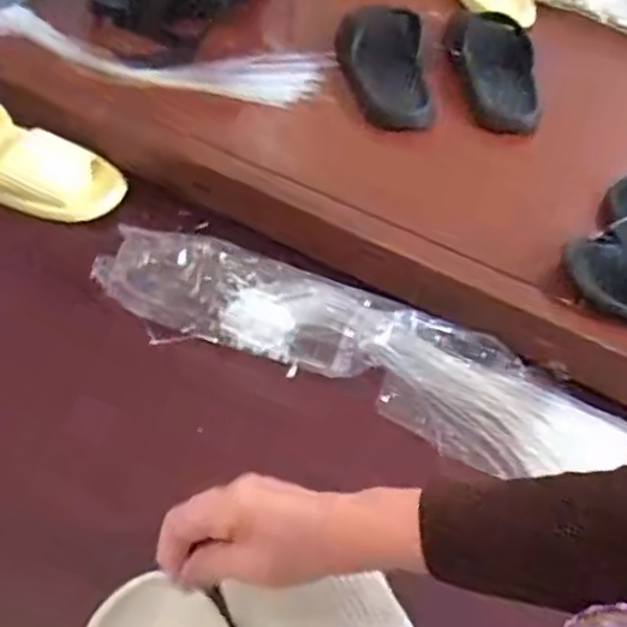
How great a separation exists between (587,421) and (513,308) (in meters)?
0.12

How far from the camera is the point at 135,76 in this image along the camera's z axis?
865 millimetres

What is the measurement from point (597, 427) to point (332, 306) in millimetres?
271

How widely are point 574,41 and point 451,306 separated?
1.664 ft

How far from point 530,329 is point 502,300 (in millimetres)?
39

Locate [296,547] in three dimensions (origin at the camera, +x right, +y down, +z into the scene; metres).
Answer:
(-0.010, 0.136, 0.430)

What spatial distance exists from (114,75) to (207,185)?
0.694ft

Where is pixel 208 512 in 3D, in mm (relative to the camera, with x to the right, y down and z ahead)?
(-61, 117, 437)

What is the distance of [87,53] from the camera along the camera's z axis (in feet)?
2.92

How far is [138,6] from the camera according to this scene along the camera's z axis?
923 mm

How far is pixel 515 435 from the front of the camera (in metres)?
0.65

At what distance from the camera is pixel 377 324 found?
688mm

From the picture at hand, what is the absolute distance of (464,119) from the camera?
88.4 cm

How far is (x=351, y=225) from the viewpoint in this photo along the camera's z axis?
72.9cm

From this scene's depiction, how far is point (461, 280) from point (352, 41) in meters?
0.39

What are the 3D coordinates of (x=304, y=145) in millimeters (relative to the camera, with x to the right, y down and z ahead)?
(-11, -200, 856)

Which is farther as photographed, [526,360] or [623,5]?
[623,5]

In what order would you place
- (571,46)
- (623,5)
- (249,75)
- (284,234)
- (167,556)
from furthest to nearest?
(623,5) > (571,46) > (249,75) > (284,234) > (167,556)

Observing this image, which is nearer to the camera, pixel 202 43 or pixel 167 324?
pixel 167 324

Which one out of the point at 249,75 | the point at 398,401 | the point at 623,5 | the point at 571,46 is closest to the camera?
the point at 398,401

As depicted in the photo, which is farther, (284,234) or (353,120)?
(353,120)

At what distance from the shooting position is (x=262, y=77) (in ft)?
2.88

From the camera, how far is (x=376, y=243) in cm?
71.6
